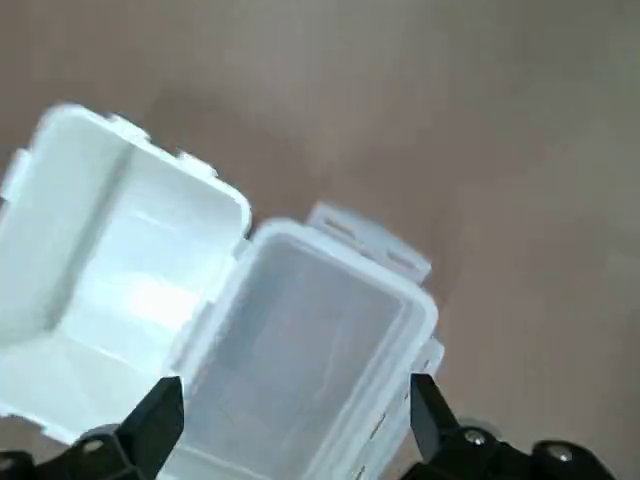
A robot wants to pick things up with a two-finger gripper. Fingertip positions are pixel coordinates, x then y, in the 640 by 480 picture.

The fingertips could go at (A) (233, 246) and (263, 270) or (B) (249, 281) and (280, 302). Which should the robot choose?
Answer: A

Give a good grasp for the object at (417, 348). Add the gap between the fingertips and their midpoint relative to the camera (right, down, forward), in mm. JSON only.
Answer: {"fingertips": [[185, 321], [247, 317]], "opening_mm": 51, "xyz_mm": [-86, 64, 320]}

